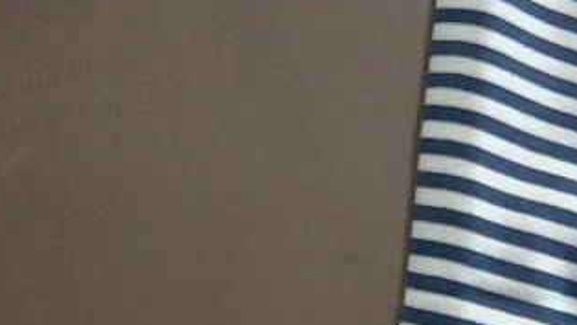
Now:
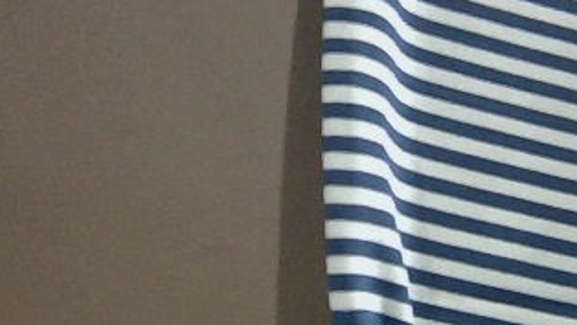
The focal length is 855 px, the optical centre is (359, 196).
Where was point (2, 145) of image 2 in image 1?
[126, 150]
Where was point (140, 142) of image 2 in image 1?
[266, 146]
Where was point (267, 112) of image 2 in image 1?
[396, 115]
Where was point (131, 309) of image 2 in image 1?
[258, 320]
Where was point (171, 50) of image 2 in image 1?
[297, 50]
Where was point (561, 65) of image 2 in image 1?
out of view
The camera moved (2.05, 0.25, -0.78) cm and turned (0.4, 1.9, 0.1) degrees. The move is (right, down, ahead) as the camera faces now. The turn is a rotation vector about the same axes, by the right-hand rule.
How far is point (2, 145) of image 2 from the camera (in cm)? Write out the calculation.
Same point in image 1: (126, 150)
Lens distortion: small
Corrected for the turn = (126, 150) rotated by (-0.4, -1.9, -0.1) degrees = (95, 156)
Disparity in x = 95 - 2 = 93 px
Pixels from centre = 95 - 359 = -264 px
Depth = (focal length * move right - pixels from centre * move ahead) / disparity = (855 * 2.05 - (-264) * (-0.78)) / 93 = (1752.75 - 205.92) / 93 = 1546.83 / 93 = 16.6 cm
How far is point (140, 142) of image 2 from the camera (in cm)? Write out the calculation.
Same point in image 1: (266, 146)
Lens distortion: small
Corrected for the turn = (266, 146) rotated by (-0.4, -1.9, -0.1) degrees = (237, 152)
Disparity in x = 237 - 140 = 97 px
Pixels from centre = 237 - 359 = -122 px
Depth = (focal length * move right - pixels from centre * move ahead) / disparity = (855 * 2.05 - (-122) * (-0.78)) / 97 = (1752.75 - 95.16) / 97 = 1657.59 / 97 = 17.1 cm
